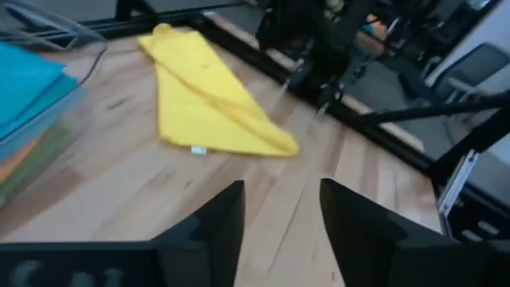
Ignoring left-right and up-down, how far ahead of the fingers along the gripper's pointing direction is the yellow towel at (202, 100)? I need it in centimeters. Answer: 36.3 centimetres
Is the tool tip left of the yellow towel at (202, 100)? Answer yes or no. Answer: No
